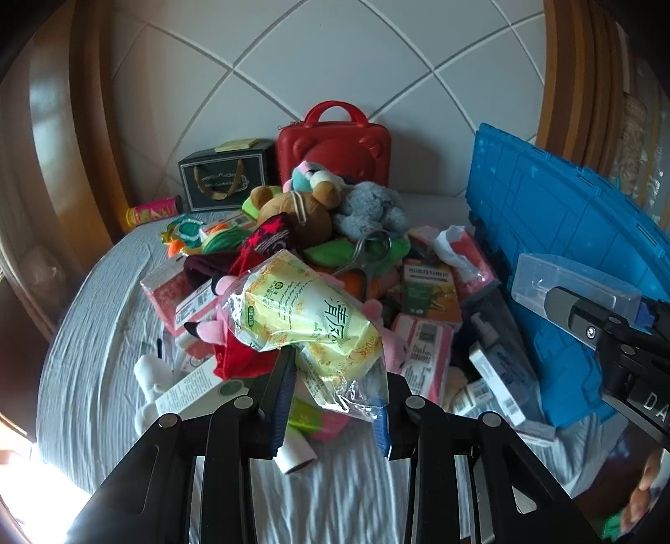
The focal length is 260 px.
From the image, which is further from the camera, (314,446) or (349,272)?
(349,272)

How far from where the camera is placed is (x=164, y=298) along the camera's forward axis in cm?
32.5

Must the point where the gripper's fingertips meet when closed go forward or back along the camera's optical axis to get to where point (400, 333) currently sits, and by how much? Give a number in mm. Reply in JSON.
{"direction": "forward", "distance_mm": 167}

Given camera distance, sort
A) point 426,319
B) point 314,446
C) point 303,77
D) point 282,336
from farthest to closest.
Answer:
point 303,77, point 426,319, point 314,446, point 282,336

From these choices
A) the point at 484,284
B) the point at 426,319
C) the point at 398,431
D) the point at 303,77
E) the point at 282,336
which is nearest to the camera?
the point at 398,431

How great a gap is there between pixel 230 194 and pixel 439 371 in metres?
0.666

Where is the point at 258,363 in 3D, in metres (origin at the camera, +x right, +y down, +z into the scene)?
(-0.058, 0.062, 0.197)

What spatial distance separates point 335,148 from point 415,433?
2.066 feet

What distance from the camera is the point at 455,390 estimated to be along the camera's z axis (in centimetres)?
28.8

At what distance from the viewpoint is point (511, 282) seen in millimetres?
355

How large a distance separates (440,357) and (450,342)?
3.1cm

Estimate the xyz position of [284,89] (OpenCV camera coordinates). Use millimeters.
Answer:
(-132, -571, 582)

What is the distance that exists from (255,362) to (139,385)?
11.55 inches

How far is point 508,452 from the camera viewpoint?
50 millimetres

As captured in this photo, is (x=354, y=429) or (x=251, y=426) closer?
(x=251, y=426)

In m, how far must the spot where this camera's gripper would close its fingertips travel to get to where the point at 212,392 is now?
0.182

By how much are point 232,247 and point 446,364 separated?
0.361 metres

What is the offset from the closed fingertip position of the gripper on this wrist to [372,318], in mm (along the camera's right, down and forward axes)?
(51, 3, 169)

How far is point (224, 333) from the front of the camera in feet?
0.673

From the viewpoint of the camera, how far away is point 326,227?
0.378 meters

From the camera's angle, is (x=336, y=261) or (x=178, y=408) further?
(x=336, y=261)

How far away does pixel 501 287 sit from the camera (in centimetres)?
44.6

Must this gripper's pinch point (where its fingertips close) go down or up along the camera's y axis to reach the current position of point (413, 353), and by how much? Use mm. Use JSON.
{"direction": "down", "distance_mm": 41}

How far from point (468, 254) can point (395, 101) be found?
550 mm

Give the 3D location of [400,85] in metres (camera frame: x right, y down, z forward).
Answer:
(0.212, -0.596, 0.578)

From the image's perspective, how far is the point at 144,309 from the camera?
43.2 cm

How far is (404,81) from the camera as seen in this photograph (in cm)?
56.8
